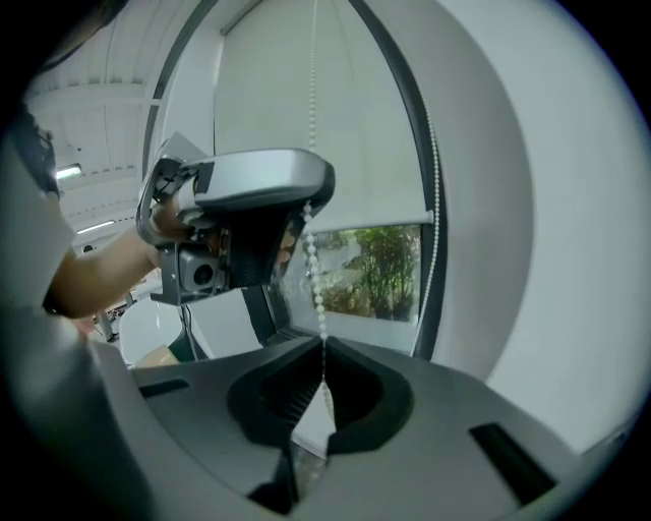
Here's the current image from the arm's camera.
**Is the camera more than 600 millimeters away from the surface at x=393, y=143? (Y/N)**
N

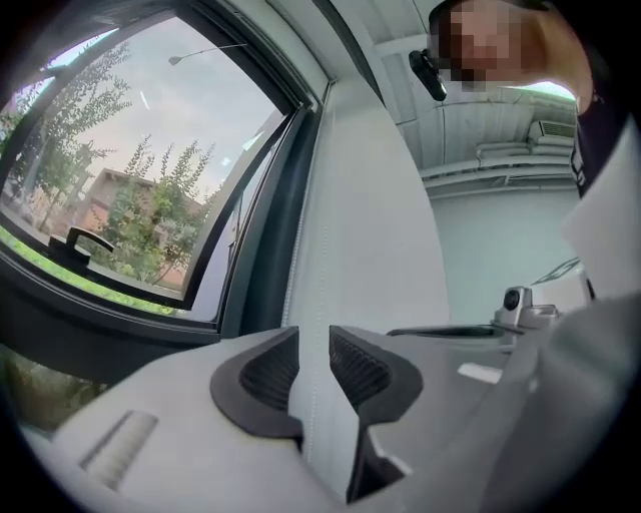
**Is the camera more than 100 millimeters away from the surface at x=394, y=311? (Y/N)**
Y

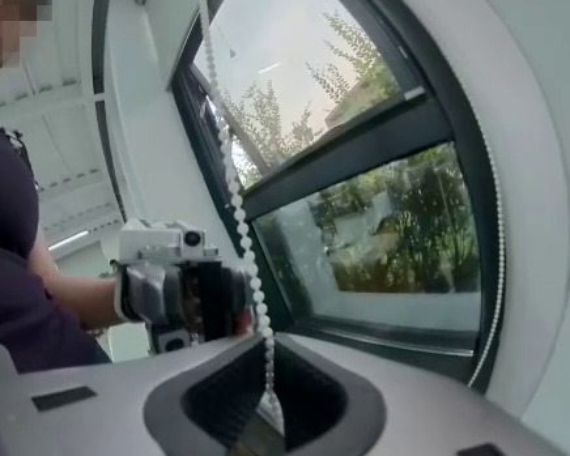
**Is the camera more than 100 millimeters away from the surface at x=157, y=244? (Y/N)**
Y

